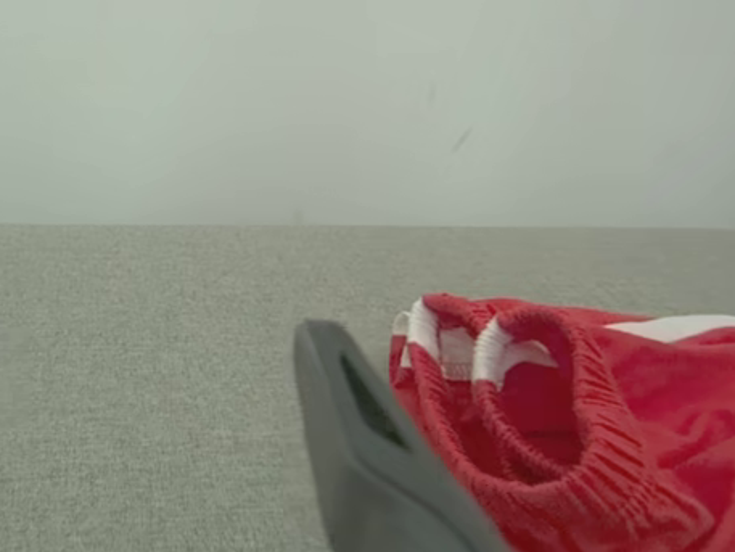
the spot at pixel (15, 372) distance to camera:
26.8 cm.
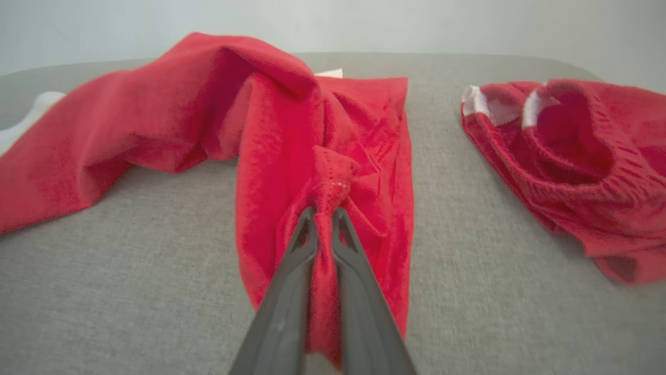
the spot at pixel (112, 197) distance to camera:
16.9 cm.
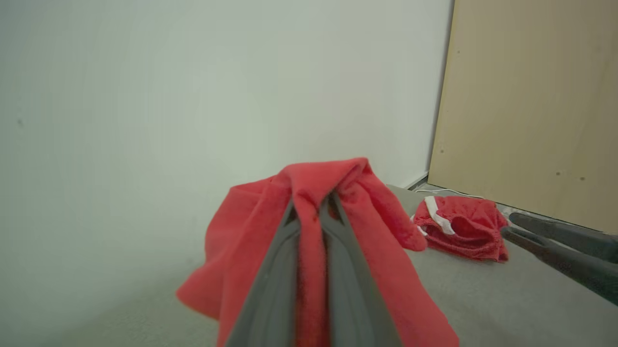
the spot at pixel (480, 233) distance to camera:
33.4 cm.
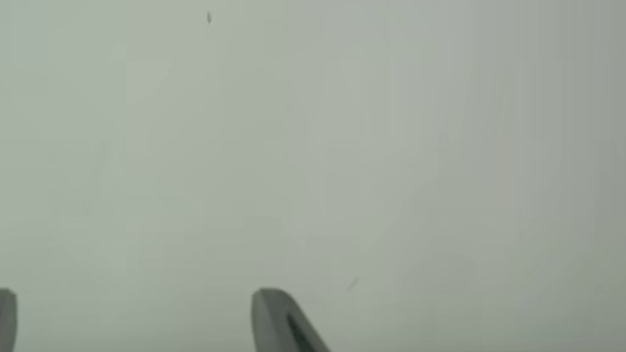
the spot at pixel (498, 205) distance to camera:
65.2 cm.
